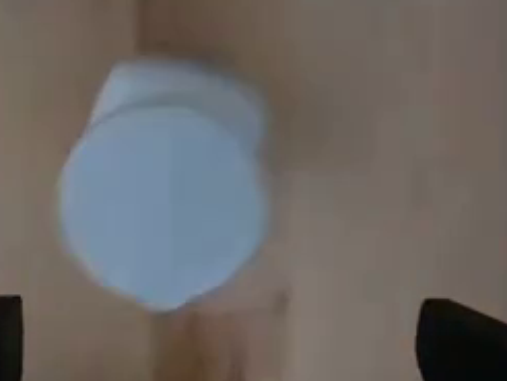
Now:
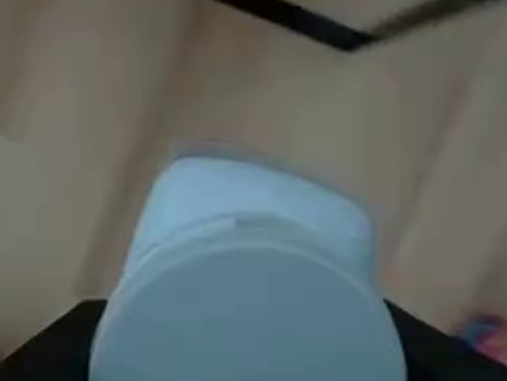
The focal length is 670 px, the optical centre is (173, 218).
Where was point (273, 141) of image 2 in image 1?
out of view
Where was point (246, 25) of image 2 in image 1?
out of view
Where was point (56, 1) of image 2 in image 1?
out of view
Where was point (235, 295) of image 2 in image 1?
moved
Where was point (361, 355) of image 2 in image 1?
moved
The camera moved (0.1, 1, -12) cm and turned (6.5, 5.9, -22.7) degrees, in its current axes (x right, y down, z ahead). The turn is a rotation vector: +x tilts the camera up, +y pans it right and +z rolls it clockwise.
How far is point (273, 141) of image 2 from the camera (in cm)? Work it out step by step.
Match in image 1: out of view, so can't triangulate
Depth ≈ 32.4 cm
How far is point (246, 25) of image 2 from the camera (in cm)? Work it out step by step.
Match in image 1: out of view, so can't triangulate
Depth ≈ 31.6 cm
